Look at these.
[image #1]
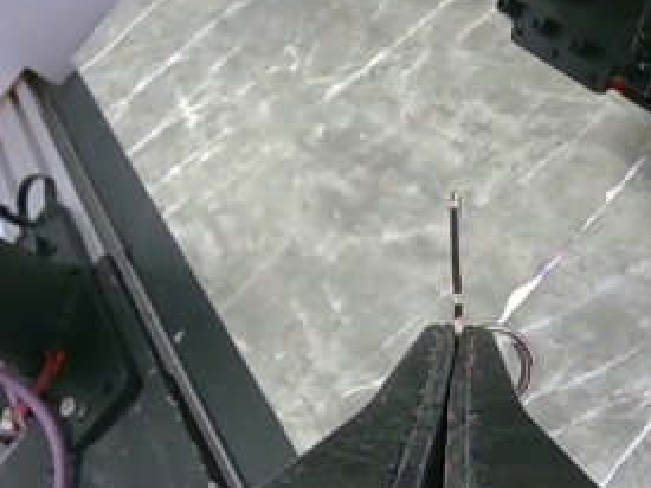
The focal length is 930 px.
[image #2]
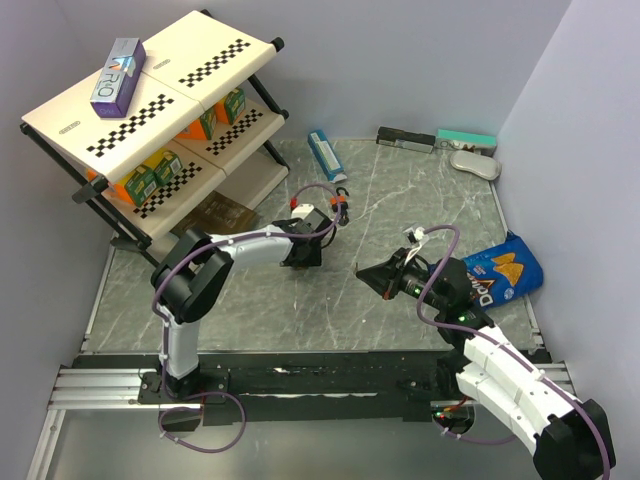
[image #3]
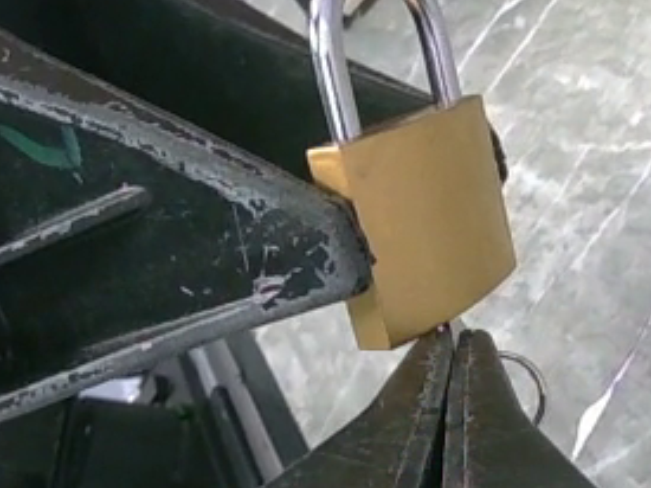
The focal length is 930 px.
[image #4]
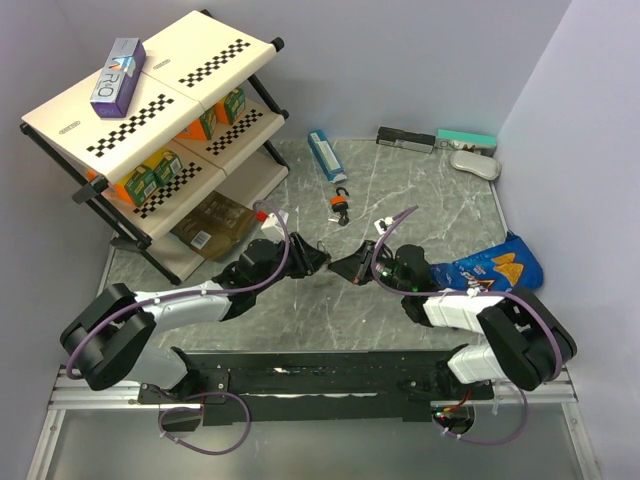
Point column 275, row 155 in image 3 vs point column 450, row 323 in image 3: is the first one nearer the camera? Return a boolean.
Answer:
false
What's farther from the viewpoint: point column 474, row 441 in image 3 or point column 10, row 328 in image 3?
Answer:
point column 10, row 328 in image 3
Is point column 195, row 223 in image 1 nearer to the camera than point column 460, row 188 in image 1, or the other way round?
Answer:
point column 460, row 188 in image 1
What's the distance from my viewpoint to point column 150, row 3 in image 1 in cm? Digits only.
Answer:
71.9
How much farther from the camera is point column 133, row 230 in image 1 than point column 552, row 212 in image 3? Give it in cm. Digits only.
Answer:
26.1
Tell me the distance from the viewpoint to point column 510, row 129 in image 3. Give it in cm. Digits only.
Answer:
36.7
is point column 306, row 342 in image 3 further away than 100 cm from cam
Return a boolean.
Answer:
false
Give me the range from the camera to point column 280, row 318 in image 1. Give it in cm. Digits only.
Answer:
45.8
